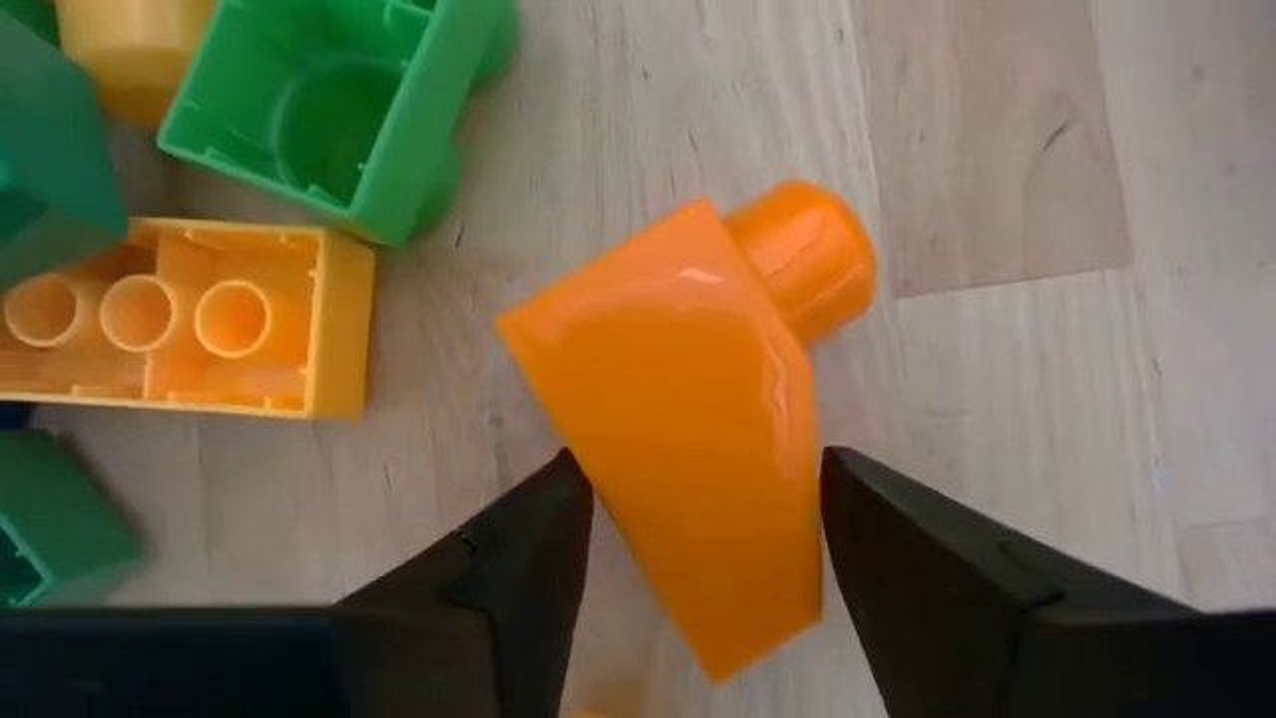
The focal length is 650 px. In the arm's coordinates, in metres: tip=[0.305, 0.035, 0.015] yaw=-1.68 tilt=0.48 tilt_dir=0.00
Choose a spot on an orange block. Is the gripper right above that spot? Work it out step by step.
Orange block: pixel (688, 431)
Going straight down, the gripper lands at: (703, 472)
Gap right in the image ≈ -0.003 m
Gap up in the image ≈ 0.006 m
Image right, in the arm's axes = (cos(yaw), sin(yaw)) = (cos(-1.68), sin(-1.68)) = (-0.109, -0.994)
Image up, in the arm's axes = (-sin(yaw), cos(yaw)) = (0.994, -0.109)
Move = gap right × image right + gap up × image up = -0.003 × (-0.109, -0.994) + 0.006 × (0.994, -0.109) = (0.006, 0.002) m
Target = tip + move = (0.305, 0.035) + (0.006, 0.002) = (0.311, 0.037) m
Distance to move = √(0.006² + 0.002²) = 0.006 m
Lined up (within 0.02 m)? 0.006 < 0.02, so yes
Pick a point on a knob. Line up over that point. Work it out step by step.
Knob: pixel (808, 250)
Going straight down, the gripper lands at: (703, 472)
Gap right in the image ≈ 0.015 m
Gap up in the image ≈ 0.034 m
Image right, in the arm's axes = (cos(yaw), sin(yaw)) = (cos(-1.68), sin(-1.68)) = (-0.109, -0.994)
Image up, in the arm's axes = (-sin(yaw), cos(yaw)) = (0.994, -0.109)
Move = gap right × image right + gap up × image up = 0.015 × (-0.109, -0.994) + 0.034 × (0.994, -0.109) = (0.032, -0.019) m
Target = tip + move = (0.305, 0.035) + (0.032, -0.019) = (0.337, 0.016) m
Distance to move = √(0.032² + (-0.019)²) = 0.037 m
Lined up before the move (within 0.02 m)? 0.037 ≥ 0.02, so no
